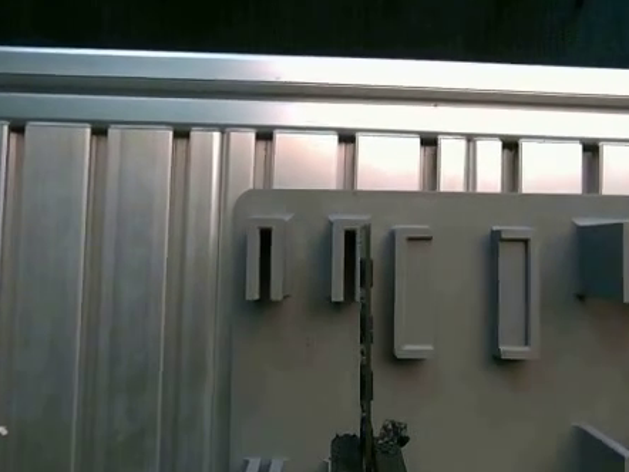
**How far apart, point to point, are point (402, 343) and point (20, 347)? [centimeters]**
17.6 cm

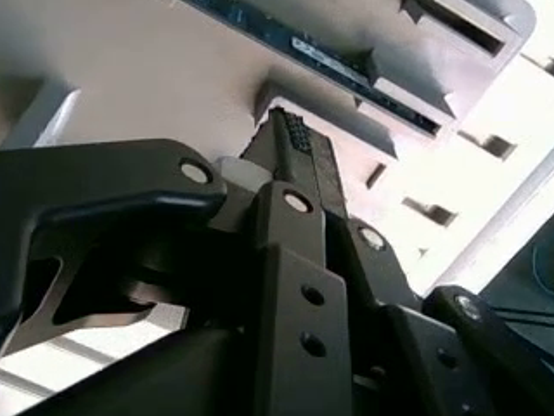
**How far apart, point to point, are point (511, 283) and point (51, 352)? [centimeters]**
120.8 cm

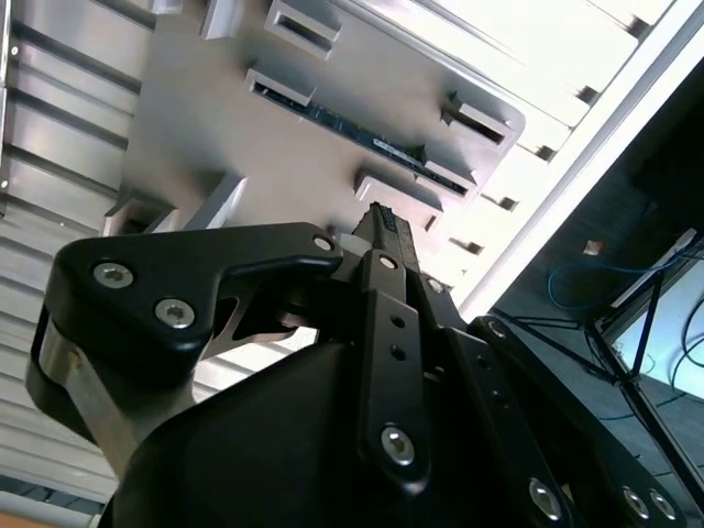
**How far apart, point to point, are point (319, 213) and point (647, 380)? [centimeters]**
165.2 cm

